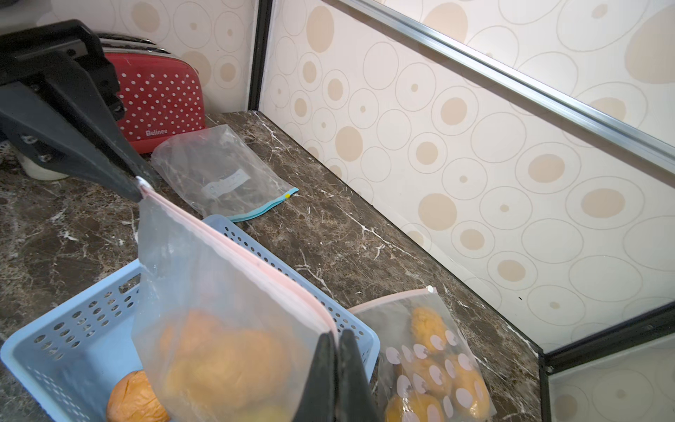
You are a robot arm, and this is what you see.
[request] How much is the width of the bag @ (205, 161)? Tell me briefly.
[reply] The bag @ (205, 161): about 26.7 cm.
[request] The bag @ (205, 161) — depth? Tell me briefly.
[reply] Roughly 57.6 cm from the viewpoint.
